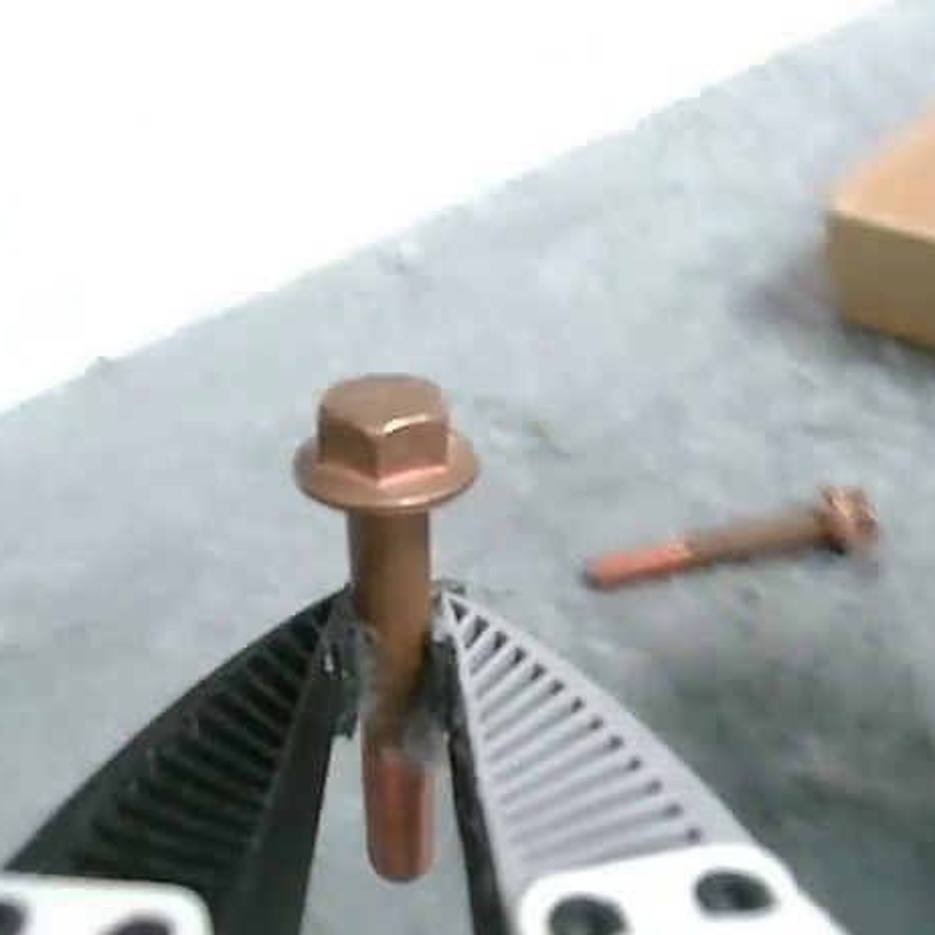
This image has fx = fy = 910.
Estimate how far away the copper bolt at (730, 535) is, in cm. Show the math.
True size ≈ 7.1 cm
Edges: (600, 555), (873, 514)
Size in the image = √((873 - 600)² + (555 - 514)²) = 276 px
Depth = focal length × true size / size in the image = 910 × 7.1 / 276 = 23.4 cm
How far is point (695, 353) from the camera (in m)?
0.32
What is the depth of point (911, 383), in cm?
28.0
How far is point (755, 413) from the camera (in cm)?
29.1
